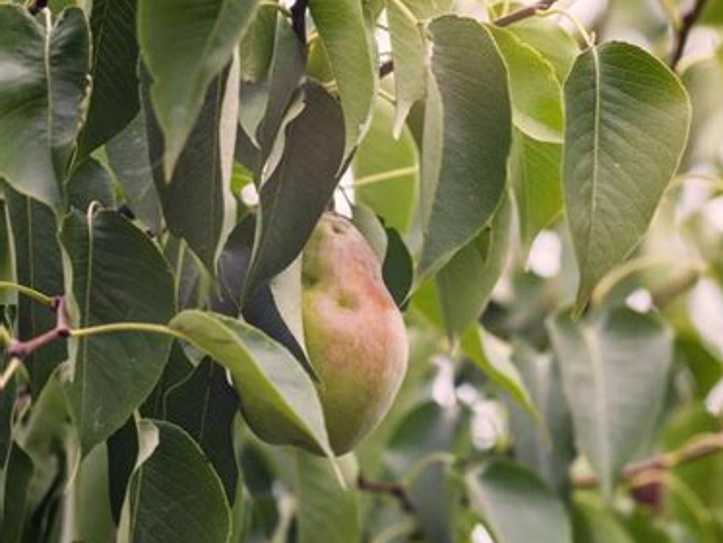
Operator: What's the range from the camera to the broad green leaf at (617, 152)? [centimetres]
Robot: I'd say 81 centimetres.
